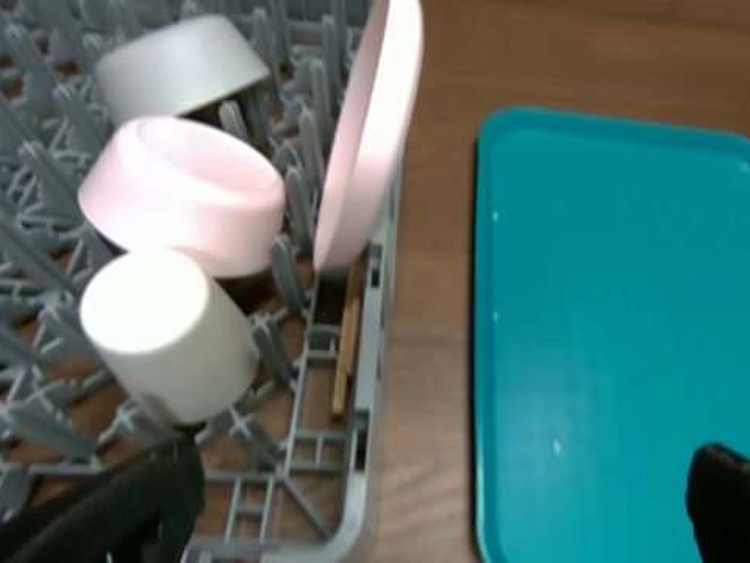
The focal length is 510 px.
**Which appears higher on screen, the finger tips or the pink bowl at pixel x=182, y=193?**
the pink bowl at pixel x=182, y=193

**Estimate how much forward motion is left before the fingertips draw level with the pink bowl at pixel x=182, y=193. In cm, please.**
18.8 centimeters

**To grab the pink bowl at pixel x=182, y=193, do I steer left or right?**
left

